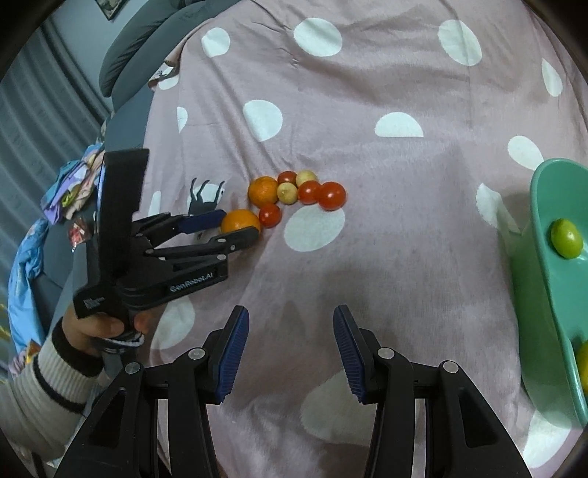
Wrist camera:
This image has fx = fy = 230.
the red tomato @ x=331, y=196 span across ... 1.2 in
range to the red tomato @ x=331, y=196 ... 9.0 in
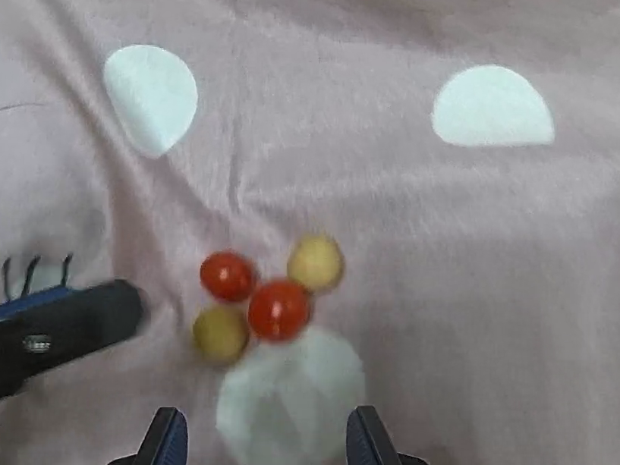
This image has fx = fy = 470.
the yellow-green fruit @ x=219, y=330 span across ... 1.0 in
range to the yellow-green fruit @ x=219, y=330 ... 8.6 in
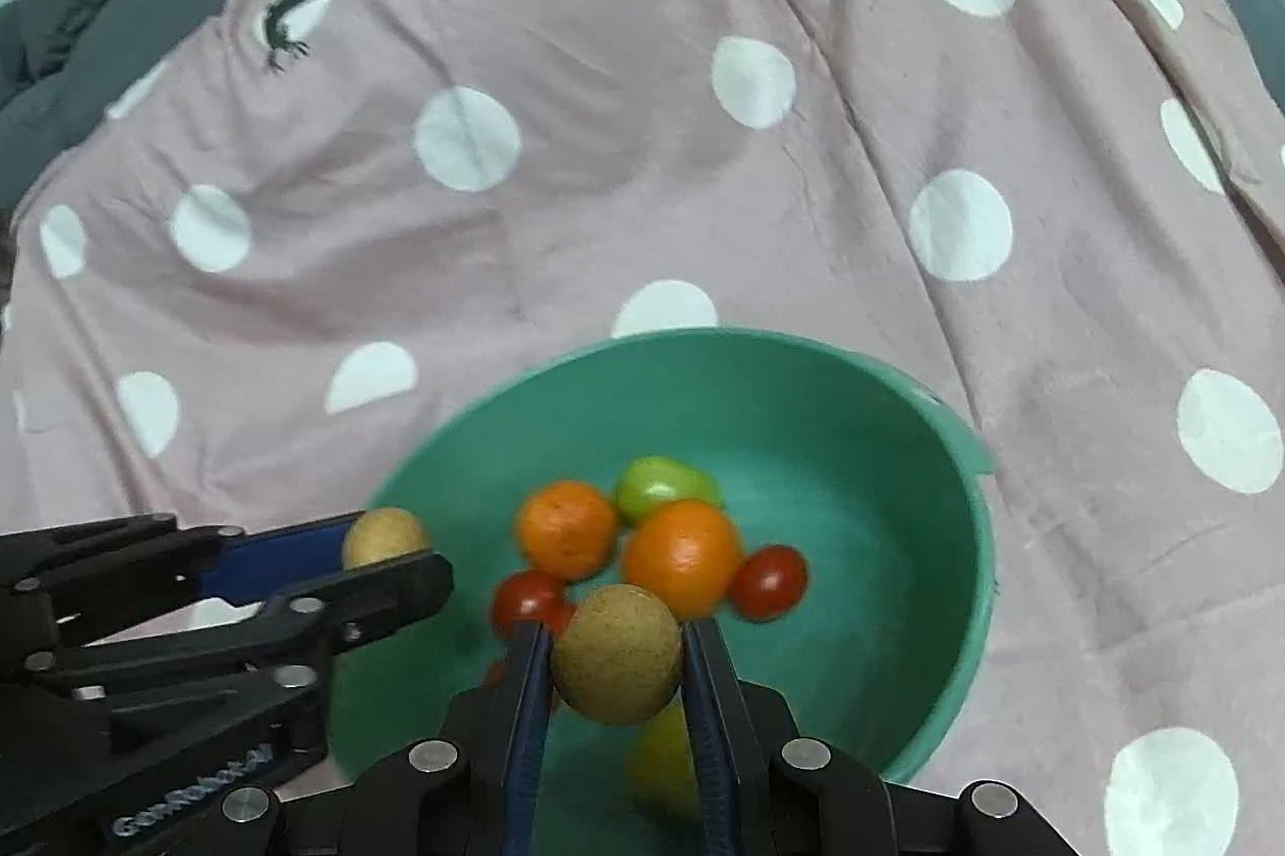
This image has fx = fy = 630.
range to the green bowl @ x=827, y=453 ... 9.2 in
